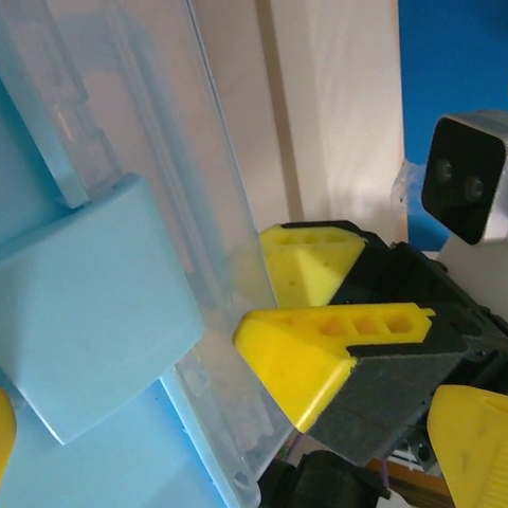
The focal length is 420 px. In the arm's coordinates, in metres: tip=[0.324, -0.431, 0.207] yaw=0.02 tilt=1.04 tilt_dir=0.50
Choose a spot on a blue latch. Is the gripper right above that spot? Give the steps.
Blue latch: pixel (76, 307)
Going straight down, the gripper lands at: (139, 387)
Error right in the picture ≈ -0.018 m
Error up in the picture ≈ 0.023 m
Picture right, in the arm's axes = (cos(yaw), sin(yaw)) = (cos(0.02), sin(0.02)) = (1.000, 0.020)
Picture up, in the arm's axes = (-sin(yaw), cos(yaw)) = (-0.020, 1.000)
Move = error right × picture right + error up × picture up = -0.018 × (1.000, 0.020) + 0.023 × (-0.020, 1.000) = (-0.018, 0.023) m
Goal = tip + move = (0.324, -0.431) + (-0.018, 0.023) = (0.306, -0.408) m
Length of the move = √((-0.018)² + 0.023²) = 0.029 m
Lined up (within 0.02 m)? 0.029 ≥ 0.02, so no
